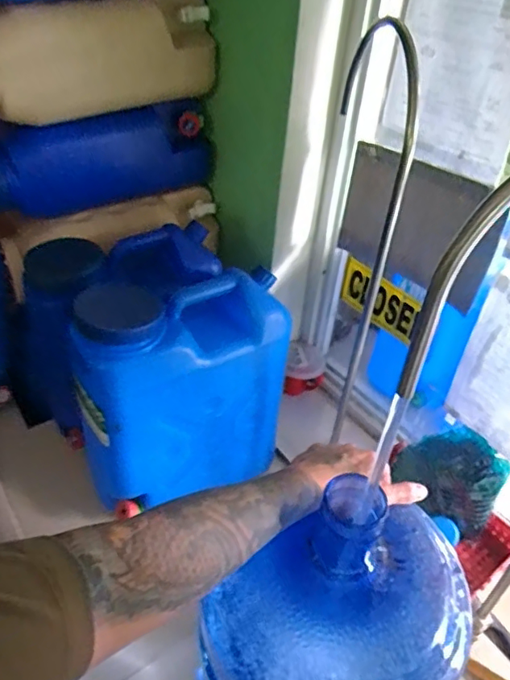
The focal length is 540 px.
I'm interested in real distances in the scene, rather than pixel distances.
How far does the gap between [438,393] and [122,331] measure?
0.619 m

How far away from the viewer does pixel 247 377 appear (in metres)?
0.819

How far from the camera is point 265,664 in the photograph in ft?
1.766

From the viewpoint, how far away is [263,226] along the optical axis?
44.44 inches

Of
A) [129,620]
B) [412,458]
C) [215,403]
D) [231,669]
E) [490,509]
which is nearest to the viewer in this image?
[129,620]

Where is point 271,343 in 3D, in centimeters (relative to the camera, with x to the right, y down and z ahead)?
(2.5, 0.4, 82.1)

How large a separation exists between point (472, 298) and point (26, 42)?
0.733m

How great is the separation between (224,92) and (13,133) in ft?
1.281

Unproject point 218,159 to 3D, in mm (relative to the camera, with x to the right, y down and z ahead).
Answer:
(-71, -352, 1038)

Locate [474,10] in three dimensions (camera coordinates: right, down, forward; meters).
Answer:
(0.296, -0.445, 0.721)

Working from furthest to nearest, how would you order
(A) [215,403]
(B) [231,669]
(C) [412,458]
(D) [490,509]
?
1. (C) [412,458]
2. (D) [490,509]
3. (A) [215,403]
4. (B) [231,669]

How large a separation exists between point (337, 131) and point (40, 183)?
19.76 inches

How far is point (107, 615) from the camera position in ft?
1.101

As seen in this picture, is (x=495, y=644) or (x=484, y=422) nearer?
(x=495, y=644)

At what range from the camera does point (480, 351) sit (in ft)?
2.876

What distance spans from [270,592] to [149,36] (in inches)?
31.62

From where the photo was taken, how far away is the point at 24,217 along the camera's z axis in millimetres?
916

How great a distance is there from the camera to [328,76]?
2.904 feet

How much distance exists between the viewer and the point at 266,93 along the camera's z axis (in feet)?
3.286

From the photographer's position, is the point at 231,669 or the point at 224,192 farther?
the point at 224,192

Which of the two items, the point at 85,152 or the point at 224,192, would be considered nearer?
the point at 85,152

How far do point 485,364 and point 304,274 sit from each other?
0.377 meters

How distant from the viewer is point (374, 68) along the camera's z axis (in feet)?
2.734
